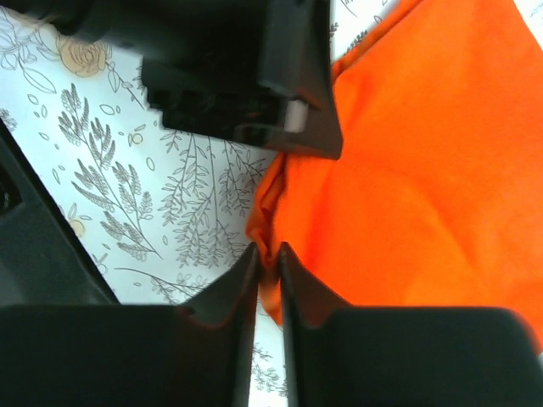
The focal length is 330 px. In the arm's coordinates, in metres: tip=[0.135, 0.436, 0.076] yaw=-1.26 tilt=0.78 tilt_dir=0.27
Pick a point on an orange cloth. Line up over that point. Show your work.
Orange cloth: at (425, 216)
Where the gripper would land: (267, 243)
Offset right in the image ≈ 0.089 m
Offset up in the image ≈ 0.010 m
Image right, in the arm's axes = (cos(yaw), sin(yaw)) = (cos(-1.26), sin(-1.26)) = (0.306, -0.952)
Image up, in the arm's axes = (-sin(yaw), cos(yaw)) = (0.952, 0.306)
Move = offset right * image right + offset up * image up = 0.089 * (0.306, -0.952) + 0.010 * (0.952, 0.306) = (0.037, -0.082) m
Target = tip + move = (0.135, 0.436) + (0.037, -0.082) = (0.172, 0.354) m
Distance to move = sqrt(0.037^2 + (-0.082)^2) = 0.090 m
Lined up before the move (within 0.02 m)? 0.090 >= 0.02, so no
